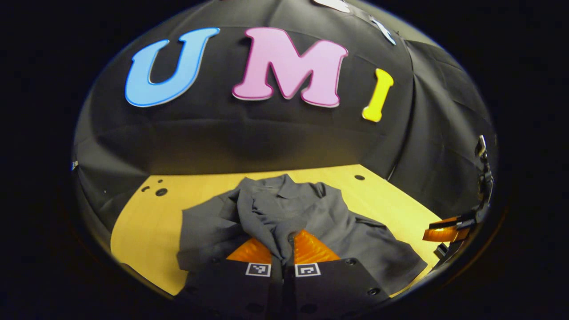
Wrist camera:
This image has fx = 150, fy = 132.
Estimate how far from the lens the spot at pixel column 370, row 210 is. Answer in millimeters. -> It's about 382 mm away.
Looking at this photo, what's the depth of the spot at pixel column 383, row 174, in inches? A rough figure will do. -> Looks like 24 in.
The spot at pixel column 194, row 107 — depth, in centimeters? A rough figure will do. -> It's roughly 33 cm from the lens.
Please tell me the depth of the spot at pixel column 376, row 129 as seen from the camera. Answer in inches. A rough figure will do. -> Depth: 22 in.
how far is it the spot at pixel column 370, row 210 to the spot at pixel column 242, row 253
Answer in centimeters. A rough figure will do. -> My estimate is 44 cm.
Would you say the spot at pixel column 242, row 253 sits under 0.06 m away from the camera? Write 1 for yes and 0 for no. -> 0
